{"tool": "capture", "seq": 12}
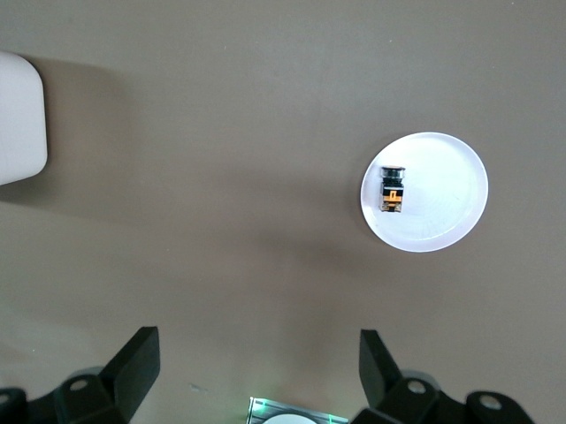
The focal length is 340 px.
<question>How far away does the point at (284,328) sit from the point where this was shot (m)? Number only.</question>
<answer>0.629</answer>
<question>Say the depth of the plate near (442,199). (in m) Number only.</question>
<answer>0.527</answer>
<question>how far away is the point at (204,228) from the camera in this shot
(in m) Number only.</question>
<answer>0.595</answer>
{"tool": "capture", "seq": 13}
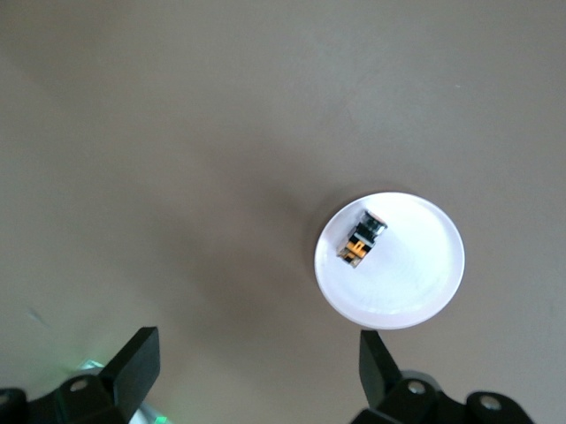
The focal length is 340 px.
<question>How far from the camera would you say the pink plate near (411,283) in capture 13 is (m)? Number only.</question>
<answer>0.449</answer>
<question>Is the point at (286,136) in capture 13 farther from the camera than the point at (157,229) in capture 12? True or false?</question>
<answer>False.</answer>
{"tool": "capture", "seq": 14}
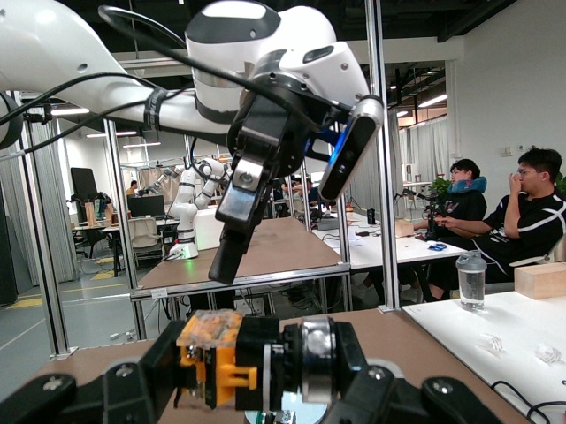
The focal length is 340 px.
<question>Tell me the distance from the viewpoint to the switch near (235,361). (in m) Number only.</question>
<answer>0.127</answer>
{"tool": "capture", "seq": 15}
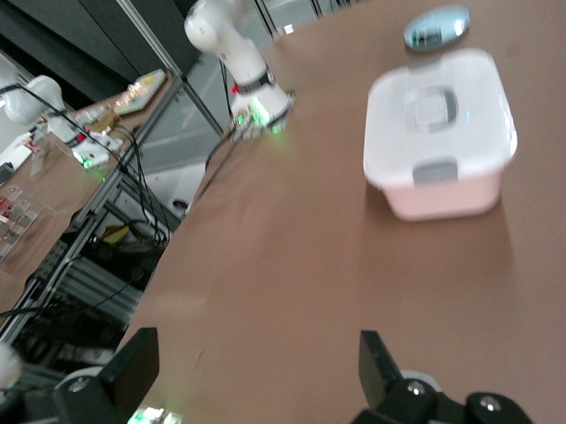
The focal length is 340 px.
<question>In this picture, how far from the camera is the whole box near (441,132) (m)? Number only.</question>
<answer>0.576</answer>
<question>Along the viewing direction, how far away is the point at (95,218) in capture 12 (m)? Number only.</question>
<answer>0.616</answer>
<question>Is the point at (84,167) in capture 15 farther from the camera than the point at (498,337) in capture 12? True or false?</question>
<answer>True.</answer>
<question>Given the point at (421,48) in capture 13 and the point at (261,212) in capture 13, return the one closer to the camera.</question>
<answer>point at (421,48) in capture 13</answer>
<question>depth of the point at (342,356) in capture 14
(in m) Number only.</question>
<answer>0.129</answer>
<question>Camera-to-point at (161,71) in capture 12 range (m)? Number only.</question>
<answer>0.533</answer>
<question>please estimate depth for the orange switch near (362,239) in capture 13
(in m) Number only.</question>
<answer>0.409</answer>
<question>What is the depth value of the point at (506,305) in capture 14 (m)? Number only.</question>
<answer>1.183</answer>
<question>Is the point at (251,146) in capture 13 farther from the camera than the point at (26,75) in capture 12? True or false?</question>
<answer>False.</answer>
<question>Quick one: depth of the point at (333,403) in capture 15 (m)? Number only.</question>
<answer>0.541</answer>
